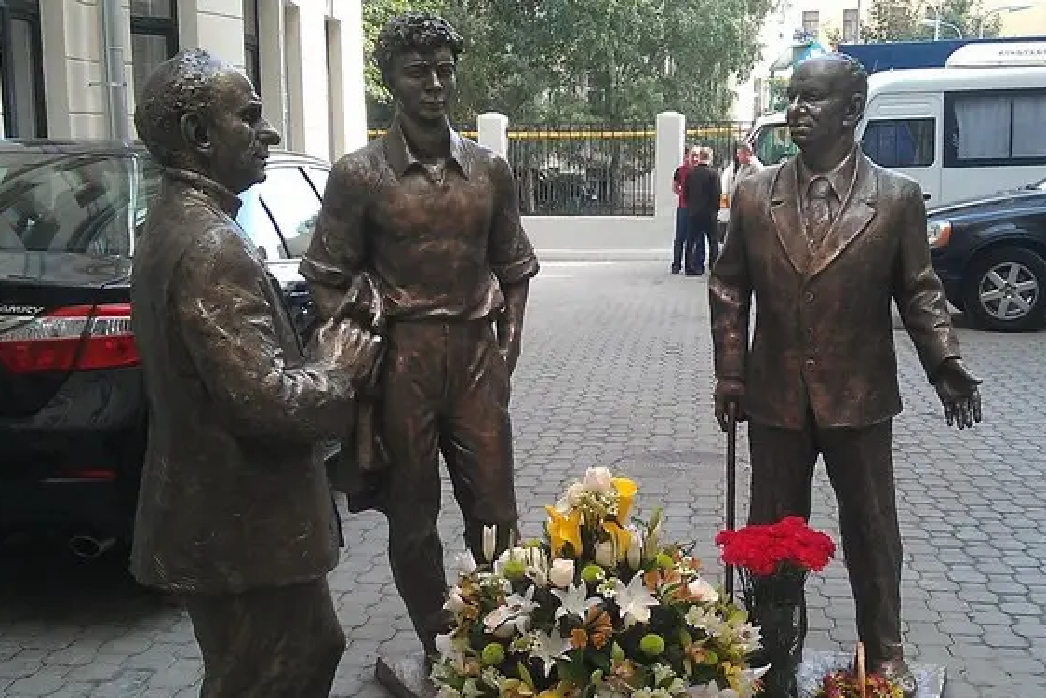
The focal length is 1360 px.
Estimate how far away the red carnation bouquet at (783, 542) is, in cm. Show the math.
Opposite edges: (719, 550), (834, 542)
True span ≈ 31.9 cm
Span in pixels = √((834 − 719)² + (550 − 542)²) = 115 px
Depth = focal length × true span ÷ span in pixels = 1360 × 31.9 ÷ 115 = 377.3 cm
